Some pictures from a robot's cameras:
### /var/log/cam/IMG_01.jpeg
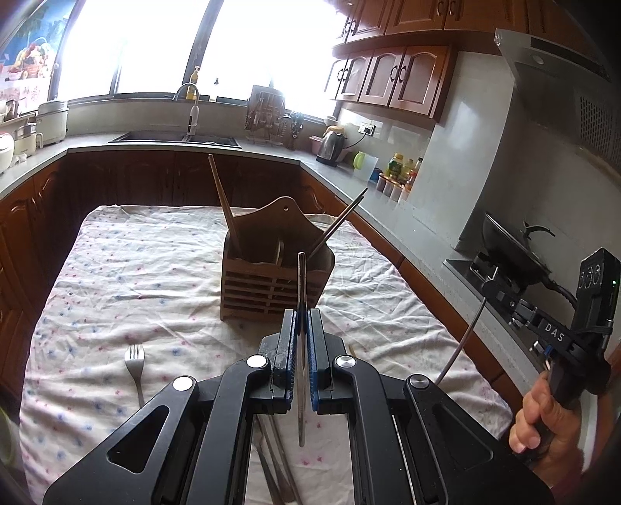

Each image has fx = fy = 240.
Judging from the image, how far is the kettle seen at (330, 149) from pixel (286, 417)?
1.483 metres.
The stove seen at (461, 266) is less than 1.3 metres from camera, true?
Yes.
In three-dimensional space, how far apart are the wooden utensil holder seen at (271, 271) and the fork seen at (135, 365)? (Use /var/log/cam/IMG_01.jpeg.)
0.222 metres.
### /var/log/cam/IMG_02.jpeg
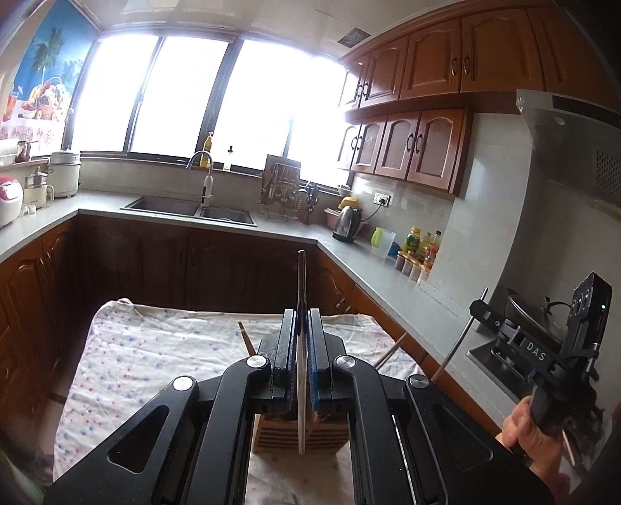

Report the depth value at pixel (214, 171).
1.581 metres.
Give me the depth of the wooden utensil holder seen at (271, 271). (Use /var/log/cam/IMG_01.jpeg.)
0.312 metres.
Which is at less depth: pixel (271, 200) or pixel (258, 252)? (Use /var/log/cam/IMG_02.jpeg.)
Pixel (258, 252).
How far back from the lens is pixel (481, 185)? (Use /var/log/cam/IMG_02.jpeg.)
0.744 metres.
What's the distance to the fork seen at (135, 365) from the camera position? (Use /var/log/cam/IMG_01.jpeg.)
0.226 metres.
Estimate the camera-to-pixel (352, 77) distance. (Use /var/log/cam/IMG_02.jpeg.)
1.454 metres.
